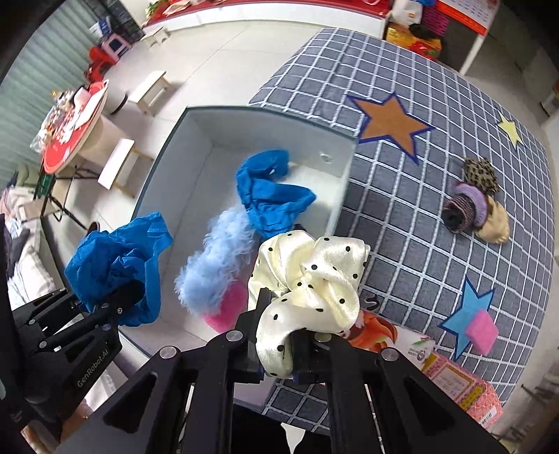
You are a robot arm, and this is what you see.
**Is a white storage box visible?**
yes

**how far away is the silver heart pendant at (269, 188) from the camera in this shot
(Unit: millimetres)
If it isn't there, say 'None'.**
None

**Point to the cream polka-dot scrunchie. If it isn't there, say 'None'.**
(307, 276)

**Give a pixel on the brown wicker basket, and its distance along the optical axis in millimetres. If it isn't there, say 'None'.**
None

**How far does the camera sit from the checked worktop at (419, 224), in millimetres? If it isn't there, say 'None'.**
256

